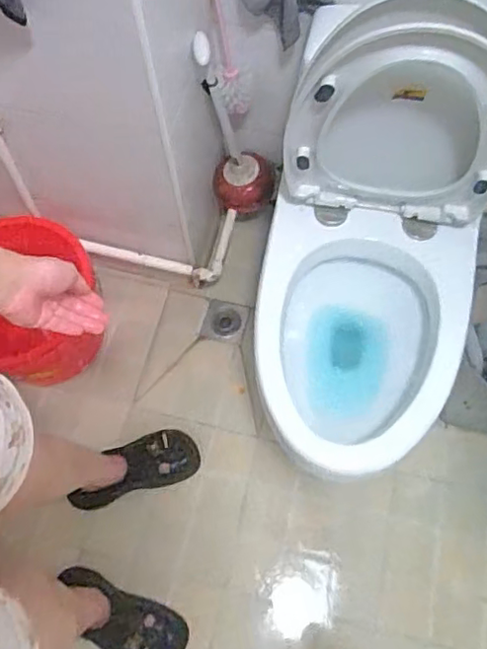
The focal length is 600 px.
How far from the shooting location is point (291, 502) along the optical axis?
4.247ft

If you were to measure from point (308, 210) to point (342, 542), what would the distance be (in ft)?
2.22

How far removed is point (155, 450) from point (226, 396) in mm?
210

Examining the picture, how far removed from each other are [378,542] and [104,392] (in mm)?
672

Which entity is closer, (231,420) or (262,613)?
(262,613)

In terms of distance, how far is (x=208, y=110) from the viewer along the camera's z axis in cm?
118.6

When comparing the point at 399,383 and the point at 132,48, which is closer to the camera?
the point at 132,48

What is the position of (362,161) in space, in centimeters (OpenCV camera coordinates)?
(23.3, -32.4, 112.9)

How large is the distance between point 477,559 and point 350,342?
488 mm

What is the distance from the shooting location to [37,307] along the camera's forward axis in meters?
0.60

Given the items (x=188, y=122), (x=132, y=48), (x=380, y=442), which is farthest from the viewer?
(x=188, y=122)

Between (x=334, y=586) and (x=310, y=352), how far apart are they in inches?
17.99

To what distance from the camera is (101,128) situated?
102.5 cm

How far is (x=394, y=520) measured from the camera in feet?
4.17

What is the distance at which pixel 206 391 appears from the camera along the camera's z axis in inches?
55.63

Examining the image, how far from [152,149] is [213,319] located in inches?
20.39

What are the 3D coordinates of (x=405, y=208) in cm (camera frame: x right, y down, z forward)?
(29.9, -21.8, 107.2)

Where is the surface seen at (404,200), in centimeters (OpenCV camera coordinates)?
(29.1, -22.8, 105.0)

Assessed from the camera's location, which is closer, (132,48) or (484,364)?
(132,48)

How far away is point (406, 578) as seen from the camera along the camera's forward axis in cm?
125.4

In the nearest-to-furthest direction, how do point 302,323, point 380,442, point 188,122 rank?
point 380,442, point 188,122, point 302,323

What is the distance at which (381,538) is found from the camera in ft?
4.17

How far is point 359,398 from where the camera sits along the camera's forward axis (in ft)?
4.10
